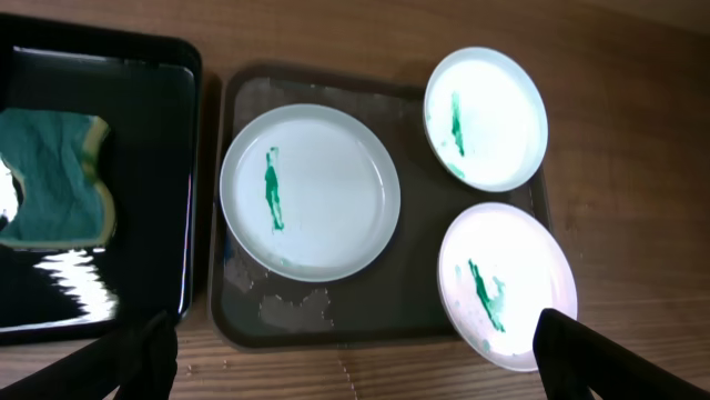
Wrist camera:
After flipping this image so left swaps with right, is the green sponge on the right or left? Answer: Right.
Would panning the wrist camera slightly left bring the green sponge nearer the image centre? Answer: Yes.
